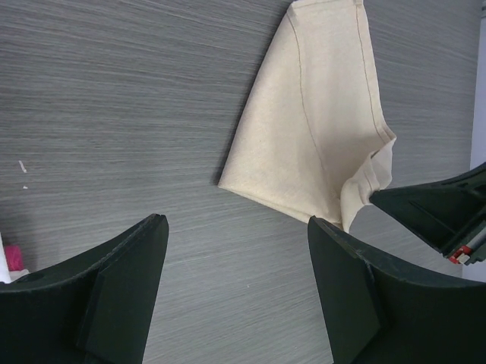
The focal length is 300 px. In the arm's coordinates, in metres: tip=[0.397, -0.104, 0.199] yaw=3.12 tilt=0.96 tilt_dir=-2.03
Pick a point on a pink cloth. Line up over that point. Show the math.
Pink cloth: at (12, 250)
Where the gripper would land: (145, 194)
Offset right in the picture ≈ -0.108 m
Offset up in the picture ≈ -0.038 m
Picture right, in the arm's axes = (cos(yaw), sin(yaw)) = (cos(3.12), sin(3.12)) = (-1.000, 0.022)
Picture up, in the arm's axes = (-sin(yaw), cos(yaw)) = (-0.022, -1.000)
Move = offset right × picture right + offset up × picture up = -0.108 × (-1.000, 0.022) + (-0.038) × (-0.022, -1.000) = (0.109, 0.036) m
New position = tip + move = (0.397, -0.104) + (0.109, 0.036) = (0.506, -0.068) m
Distance to move = √(0.109² + 0.036²) = 0.115 m
Lined up before moving (within 0.02 m)? 0.115 ≥ 0.02, so no
